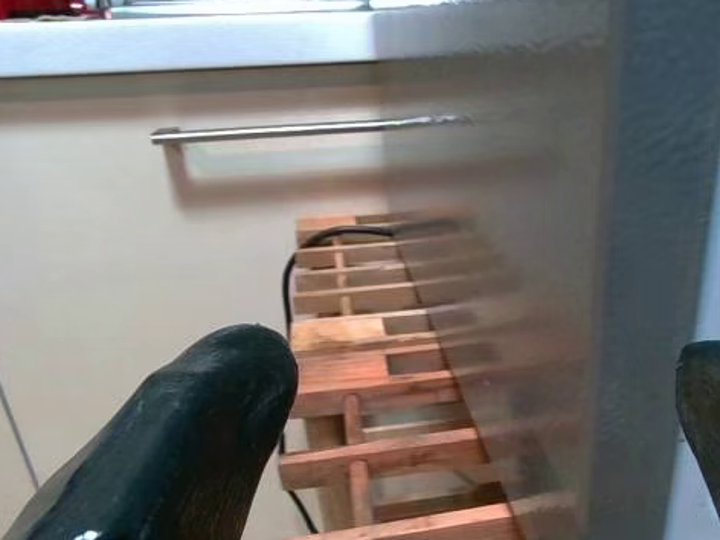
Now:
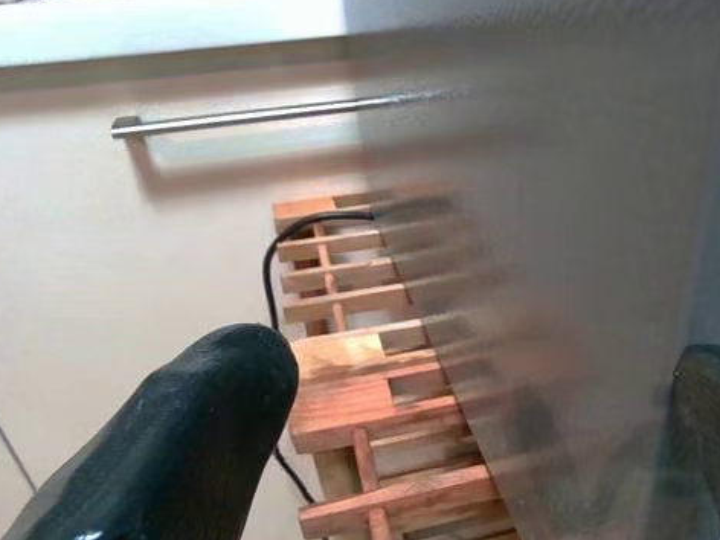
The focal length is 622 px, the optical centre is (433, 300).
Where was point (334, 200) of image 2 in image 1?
[356, 218]
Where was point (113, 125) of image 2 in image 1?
[154, 132]
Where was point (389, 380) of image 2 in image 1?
[387, 356]
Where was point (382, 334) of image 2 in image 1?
[385, 319]
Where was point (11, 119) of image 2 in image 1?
[64, 123]
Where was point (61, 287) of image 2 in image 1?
[91, 288]
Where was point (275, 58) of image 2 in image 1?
[309, 80]
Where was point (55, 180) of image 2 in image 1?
[97, 183]
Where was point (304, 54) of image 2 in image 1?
[336, 77]
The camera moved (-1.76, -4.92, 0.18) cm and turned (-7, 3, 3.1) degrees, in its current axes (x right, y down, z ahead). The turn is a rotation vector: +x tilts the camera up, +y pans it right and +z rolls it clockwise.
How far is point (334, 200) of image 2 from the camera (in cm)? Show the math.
Match in image 1: (356, 218)
Lens distortion: small
Corrected for the turn = (356, 218) rotated by (7, -3, -3.1) degrees = (314, 143)
Parallax in y = 143 − 200 = -57 px
Pixels from centre = 143 − 300 = -157 px
Depth = (focal length × move down − pixels from centre × move ahead) / parallax = (622 × (-4.92) − (-157) × 0.18) / (-57) = (-3060.24 − (-28.26)) / (-57) = -3031.98 / (-57) = 53.2 cm
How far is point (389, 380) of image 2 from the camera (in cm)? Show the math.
Match in image 1: (387, 356)
Lens distortion: small
Corrected for the turn = (387, 356) rotated by (7, -3, -3.1) degrees = (355, 283)
Parallax in y = 283 − 380 = -97 px
Pixels from centre = 283 − 300 = -17 px
Depth = (focal length × move down − pixels from centre × move ahead) / parallax = (622 × (-4.92) − (-17) × 0.18) / (-97) = (-3060.24 − (-3.06)) / (-97) = -3057.18 / (-97) = 31.5 cm
